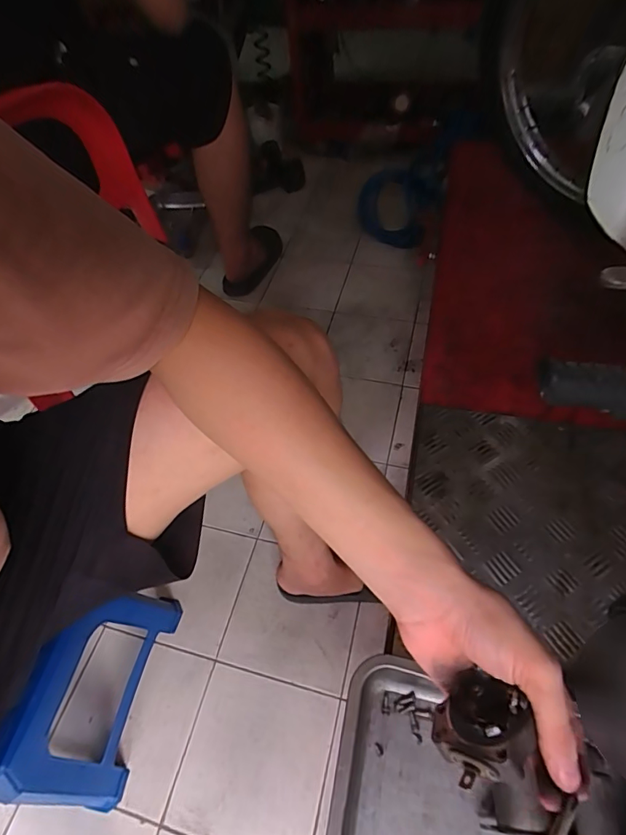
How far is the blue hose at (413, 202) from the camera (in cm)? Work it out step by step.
Edges: (397, 167), (397, 248)
Physical size ≈ 22.9 cm
Size in the image = 248 - 167 = 81 px
Focal length ≈ 450 px
Depth = focal length * physical size / size in the image = 450 * 22.9 / 81 = 127.2 cm
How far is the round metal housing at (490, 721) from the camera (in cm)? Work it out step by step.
Edges: (471, 668), (471, 787)
Physical size ≈ 6.9 cm
Size in the image = 787 - 668 = 119 px
Depth = focal length * physical size / size in the image = 450 * 6.9 / 119 = 26.1 cm
